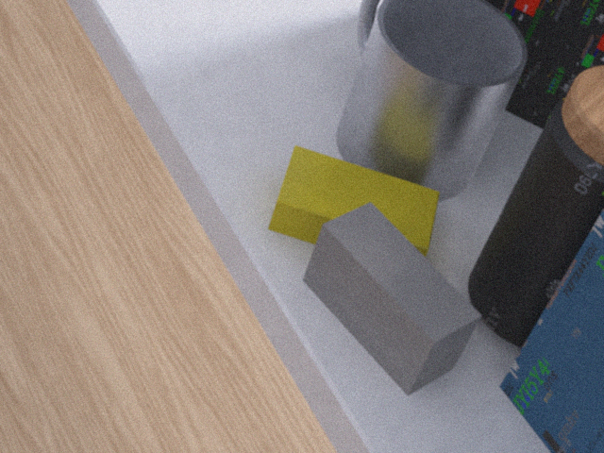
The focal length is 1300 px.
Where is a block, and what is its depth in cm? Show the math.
Location: (390, 297)
Endpoints: (321, 228), (454, 366)
Size in the image = sqrt((454 - 321)^2 + (366 - 228)^2) = 192 px
Real size ≈ 9.3 cm
Distance = focal length * real size / size in the image = 1300 * 9.3 / 192 = 63.0 cm
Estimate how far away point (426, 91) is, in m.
0.654
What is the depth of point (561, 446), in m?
0.606
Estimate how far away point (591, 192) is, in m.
0.570
